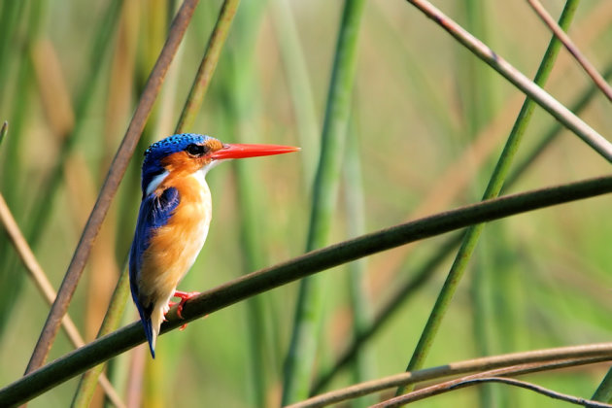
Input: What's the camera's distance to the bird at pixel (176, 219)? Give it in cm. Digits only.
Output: 48.4
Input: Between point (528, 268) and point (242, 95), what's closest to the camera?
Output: point (242, 95)
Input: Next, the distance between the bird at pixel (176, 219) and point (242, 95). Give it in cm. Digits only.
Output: 7.3
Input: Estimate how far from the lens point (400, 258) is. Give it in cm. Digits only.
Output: 63.1
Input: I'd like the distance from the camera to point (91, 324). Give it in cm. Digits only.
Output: 58.6
